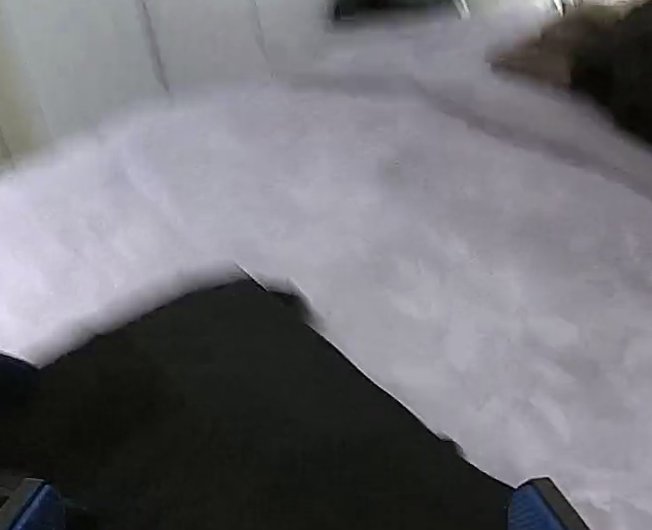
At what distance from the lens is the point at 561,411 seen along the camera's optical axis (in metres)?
0.246

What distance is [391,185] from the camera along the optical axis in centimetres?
44.9

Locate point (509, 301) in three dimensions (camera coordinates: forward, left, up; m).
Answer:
(0.316, -0.109, -0.020)

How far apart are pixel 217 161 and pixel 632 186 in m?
0.392

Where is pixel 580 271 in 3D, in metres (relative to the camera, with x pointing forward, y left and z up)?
(0.333, -0.167, -0.001)

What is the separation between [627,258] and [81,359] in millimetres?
343

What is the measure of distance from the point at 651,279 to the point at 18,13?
5.110ft

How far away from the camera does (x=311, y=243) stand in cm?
39.0

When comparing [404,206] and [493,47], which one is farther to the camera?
[493,47]

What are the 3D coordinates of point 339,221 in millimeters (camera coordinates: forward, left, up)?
(410, -10, 32)

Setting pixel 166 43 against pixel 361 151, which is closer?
pixel 361 151

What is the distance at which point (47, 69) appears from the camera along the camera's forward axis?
1354 mm

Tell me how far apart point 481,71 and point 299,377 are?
0.534 meters

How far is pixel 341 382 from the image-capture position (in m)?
0.237

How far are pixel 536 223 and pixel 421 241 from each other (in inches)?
3.57

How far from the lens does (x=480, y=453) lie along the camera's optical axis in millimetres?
232

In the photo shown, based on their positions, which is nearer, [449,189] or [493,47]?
[449,189]

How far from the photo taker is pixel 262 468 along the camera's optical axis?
0.660ft

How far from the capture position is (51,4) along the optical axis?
4.202 feet

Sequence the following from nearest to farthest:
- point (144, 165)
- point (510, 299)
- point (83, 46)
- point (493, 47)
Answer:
point (510, 299) < point (144, 165) < point (493, 47) < point (83, 46)

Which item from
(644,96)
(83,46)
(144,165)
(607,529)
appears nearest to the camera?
(607,529)

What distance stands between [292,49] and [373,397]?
758 mm

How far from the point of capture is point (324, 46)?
838mm
